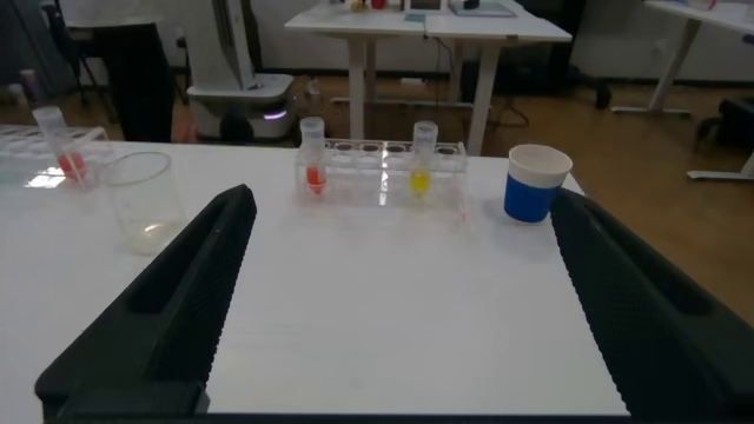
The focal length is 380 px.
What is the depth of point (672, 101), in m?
2.961
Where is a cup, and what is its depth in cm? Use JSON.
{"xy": [543, 177], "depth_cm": 46.8}
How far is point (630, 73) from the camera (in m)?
3.252
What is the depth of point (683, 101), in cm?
296.7
